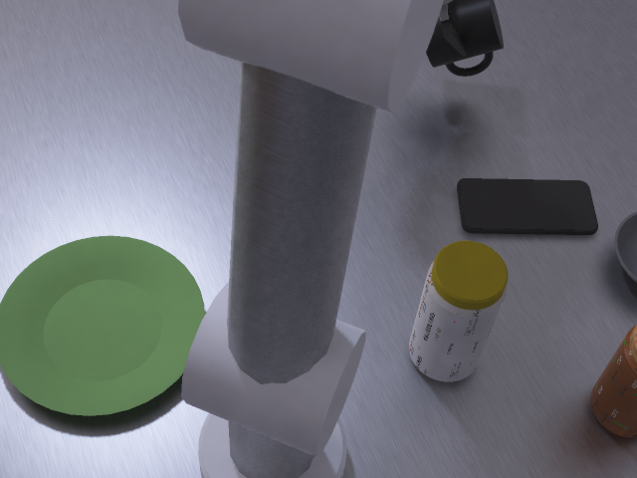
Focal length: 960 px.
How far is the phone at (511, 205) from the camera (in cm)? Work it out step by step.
Real size ≈ 15.0 cm
Edge pixels: (459, 205), (593, 207)
Size in pixels = sqrt((593 - 459)^2 + (207 - 205)^2) = 134 px
Distance from the camera = focal length * real size / size in pixels = 960 * 15.0 / 134 = 107.5 cm
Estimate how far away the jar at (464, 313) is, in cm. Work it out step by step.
Real size ≈ 6.8 cm
Edge pixels: (421, 296), (493, 325)
Size in pixels = sqrt((493 - 421)^2 + (325 - 296)^2) = 78 px
Distance from the camera = focal length * real size / size in pixels = 960 * 6.8 / 78 = 83.7 cm
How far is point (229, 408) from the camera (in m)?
0.70
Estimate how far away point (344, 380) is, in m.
0.71
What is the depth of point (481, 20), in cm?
104.4
